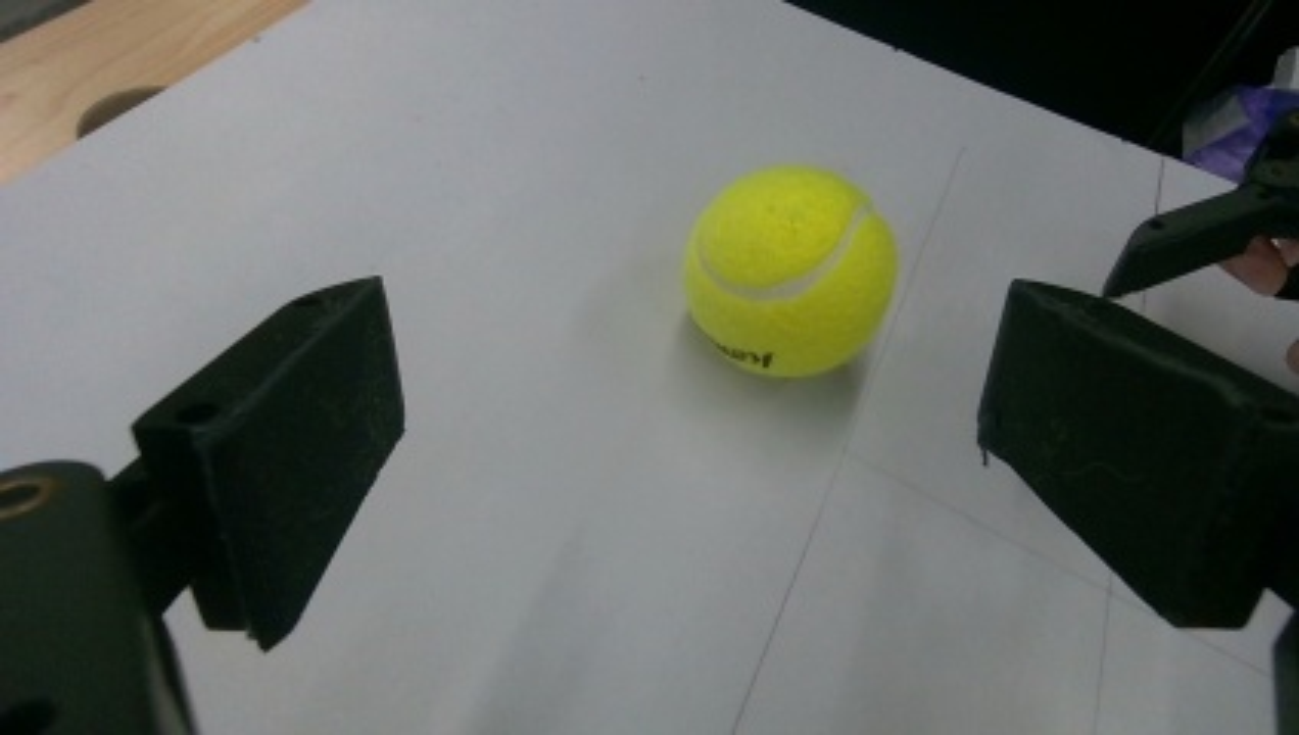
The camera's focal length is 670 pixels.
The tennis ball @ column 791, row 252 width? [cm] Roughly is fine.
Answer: 6 centimetres
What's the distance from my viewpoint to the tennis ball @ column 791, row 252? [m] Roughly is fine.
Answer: 0.18 metres
